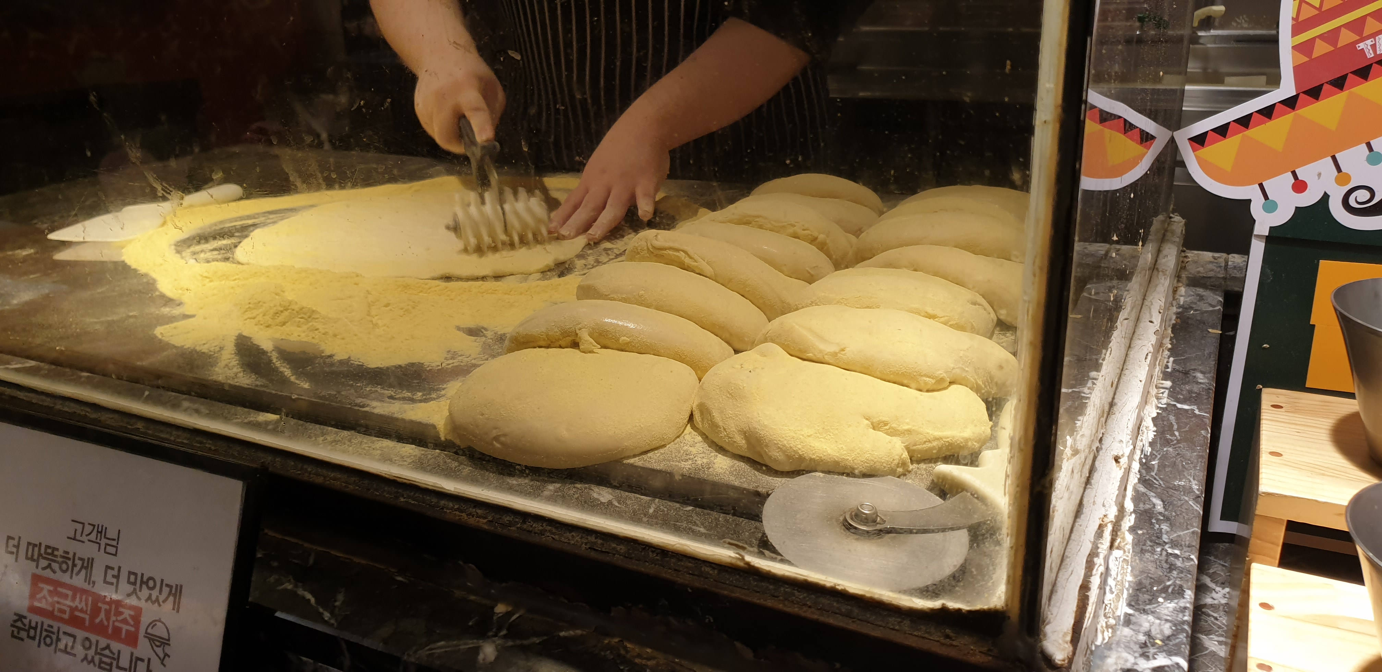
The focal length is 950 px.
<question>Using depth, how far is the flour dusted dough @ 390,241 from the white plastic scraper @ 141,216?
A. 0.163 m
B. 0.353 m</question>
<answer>B. 0.353 m</answer>
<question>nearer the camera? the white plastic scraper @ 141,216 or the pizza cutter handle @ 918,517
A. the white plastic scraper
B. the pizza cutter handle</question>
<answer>B. the pizza cutter handle</answer>
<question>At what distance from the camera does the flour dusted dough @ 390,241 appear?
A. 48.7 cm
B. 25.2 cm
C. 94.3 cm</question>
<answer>C. 94.3 cm</answer>
